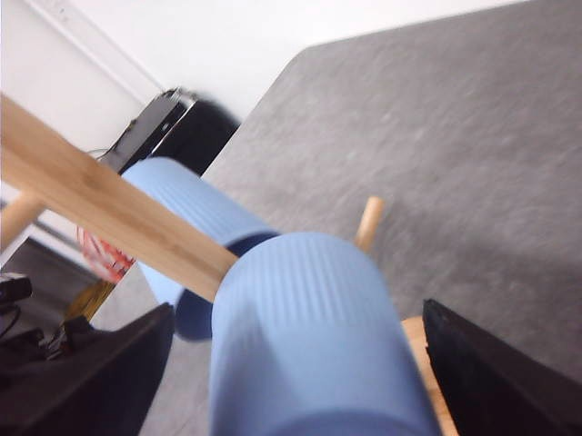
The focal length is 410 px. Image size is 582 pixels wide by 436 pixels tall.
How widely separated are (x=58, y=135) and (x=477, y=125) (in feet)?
1.391

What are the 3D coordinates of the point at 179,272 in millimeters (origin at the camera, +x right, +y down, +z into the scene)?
(-51, 24, 175)

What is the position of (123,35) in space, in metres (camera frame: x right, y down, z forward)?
(-0.697, -0.719, 1.640)

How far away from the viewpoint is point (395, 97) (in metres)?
0.592

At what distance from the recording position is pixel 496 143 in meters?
0.425

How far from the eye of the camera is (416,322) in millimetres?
358

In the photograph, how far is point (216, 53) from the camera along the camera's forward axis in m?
1.235

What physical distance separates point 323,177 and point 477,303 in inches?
12.15

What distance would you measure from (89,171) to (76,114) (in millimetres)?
2057

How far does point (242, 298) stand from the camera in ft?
0.436

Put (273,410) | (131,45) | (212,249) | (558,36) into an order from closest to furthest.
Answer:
(273,410)
(212,249)
(558,36)
(131,45)

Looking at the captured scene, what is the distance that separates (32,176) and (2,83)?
2.071 metres

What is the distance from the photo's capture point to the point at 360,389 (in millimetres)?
94

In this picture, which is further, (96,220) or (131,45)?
(131,45)

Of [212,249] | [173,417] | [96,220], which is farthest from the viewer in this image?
[173,417]

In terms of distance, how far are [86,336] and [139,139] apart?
4.551ft

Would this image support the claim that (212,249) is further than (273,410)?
Yes

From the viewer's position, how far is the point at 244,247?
224 millimetres

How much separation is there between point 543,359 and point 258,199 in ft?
1.573

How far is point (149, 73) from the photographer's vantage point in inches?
72.68

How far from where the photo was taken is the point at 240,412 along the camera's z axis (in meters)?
0.098

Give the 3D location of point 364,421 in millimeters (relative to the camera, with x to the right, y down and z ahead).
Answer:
(14, 43, 87)
